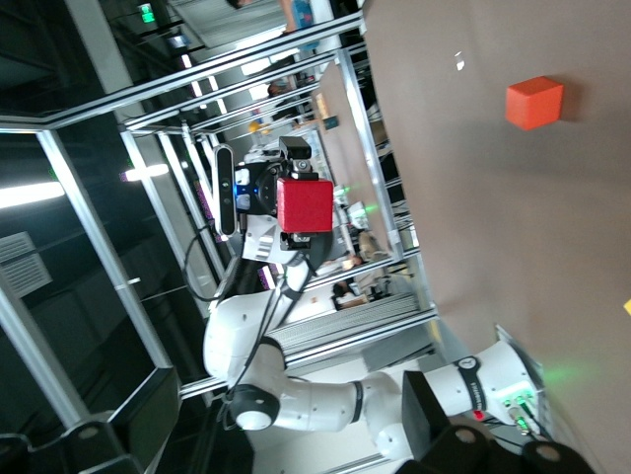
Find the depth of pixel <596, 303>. About 57.1 centimetres
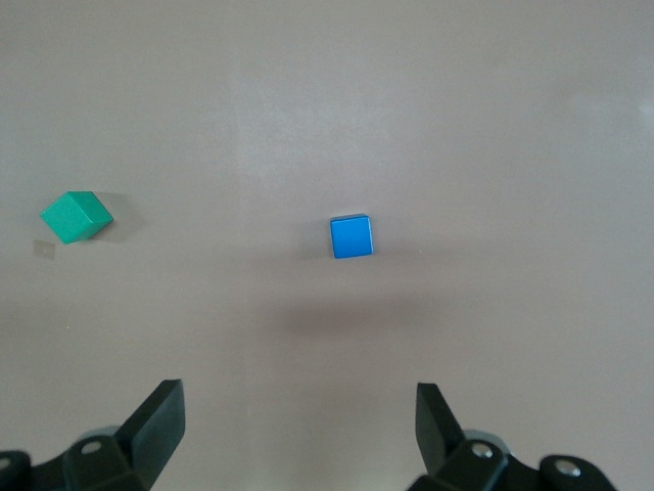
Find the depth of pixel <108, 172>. About 53.4 centimetres
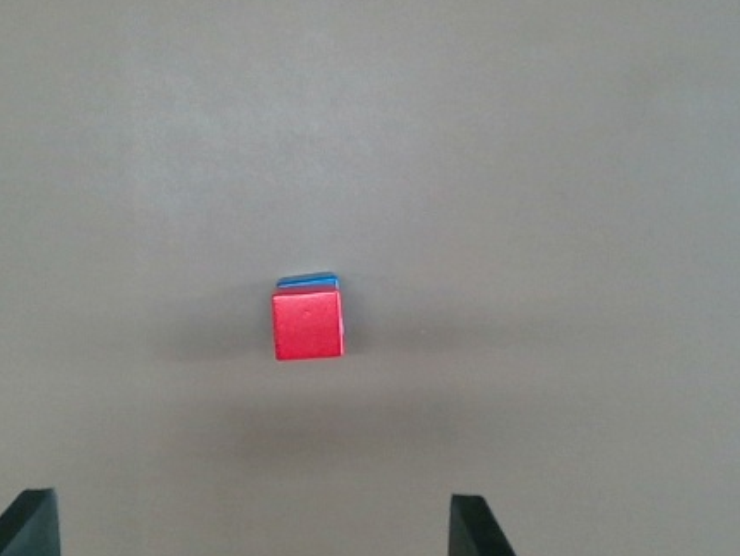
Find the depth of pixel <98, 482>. About 57.7 centimetres
